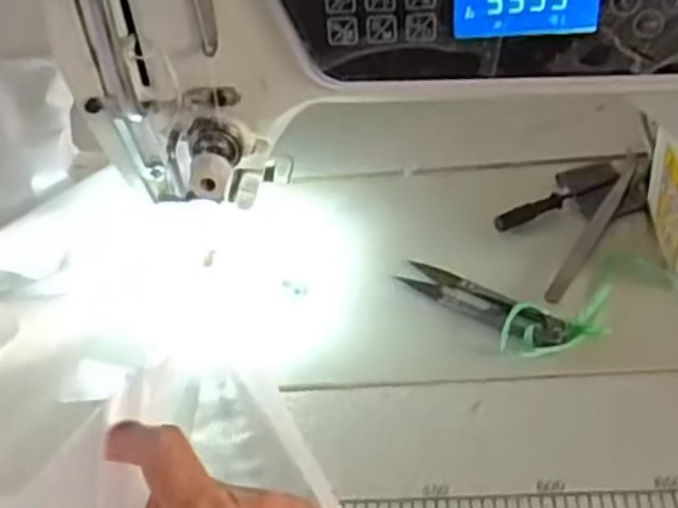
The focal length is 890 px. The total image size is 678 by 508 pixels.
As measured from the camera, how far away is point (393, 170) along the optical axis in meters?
0.57

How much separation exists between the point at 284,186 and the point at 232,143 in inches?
6.49

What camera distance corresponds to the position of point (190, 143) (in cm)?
39.7

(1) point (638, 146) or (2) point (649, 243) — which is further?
(1) point (638, 146)

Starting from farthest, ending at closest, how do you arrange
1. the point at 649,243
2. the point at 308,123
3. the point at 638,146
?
the point at 308,123 > the point at 638,146 > the point at 649,243

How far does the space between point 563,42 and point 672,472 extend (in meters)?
0.19

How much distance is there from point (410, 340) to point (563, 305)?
0.08 meters

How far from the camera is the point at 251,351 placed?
1.508 feet

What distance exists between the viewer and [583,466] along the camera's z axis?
15.47 inches

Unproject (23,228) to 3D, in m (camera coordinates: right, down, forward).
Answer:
(-0.177, -0.015, 0.501)

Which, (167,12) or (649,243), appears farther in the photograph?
(649,243)

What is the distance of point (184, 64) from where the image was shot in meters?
0.38

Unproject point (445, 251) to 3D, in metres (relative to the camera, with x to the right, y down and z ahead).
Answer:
(0.060, -0.002, 0.501)

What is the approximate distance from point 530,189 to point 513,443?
17.9 cm

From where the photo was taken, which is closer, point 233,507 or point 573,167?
point 233,507

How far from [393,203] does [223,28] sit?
0.659ft

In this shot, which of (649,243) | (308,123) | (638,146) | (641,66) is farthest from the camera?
(308,123)

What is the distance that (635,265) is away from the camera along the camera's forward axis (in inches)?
18.89

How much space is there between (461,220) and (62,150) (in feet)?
0.81

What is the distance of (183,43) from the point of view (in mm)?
373

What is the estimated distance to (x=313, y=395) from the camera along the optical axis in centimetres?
42.9

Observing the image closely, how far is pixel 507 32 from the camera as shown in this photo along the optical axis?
0.36 m

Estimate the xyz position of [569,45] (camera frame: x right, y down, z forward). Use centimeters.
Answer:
(9.2, -8.4, 35.9)
